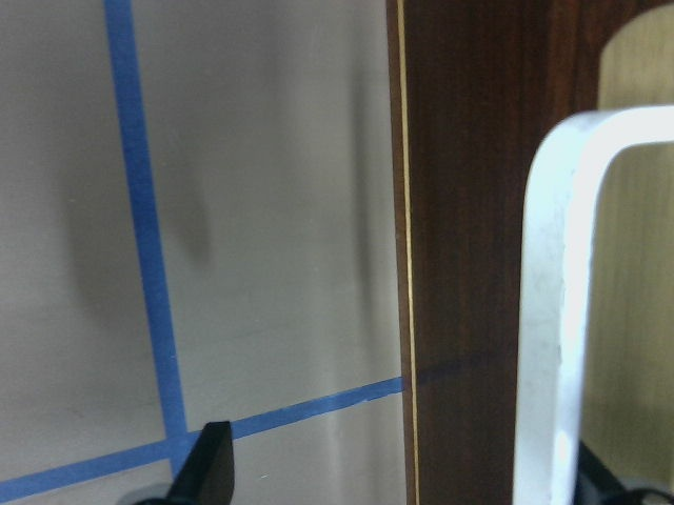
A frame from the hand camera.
- the handle at pixel (554, 315) camera depth: 13cm.
- the surface at (318, 175) depth value: 24cm.
- camera range to the surface at (270, 82): 22cm.
- measured depth of the surface at (565, 298): 13cm.
- 3D dist the surface at (270, 82) to the handle at pixel (554, 315): 16cm.
- viewer distance to the surface at (417, 366): 27cm.
- the surface at (391, 415) camera distance: 28cm.
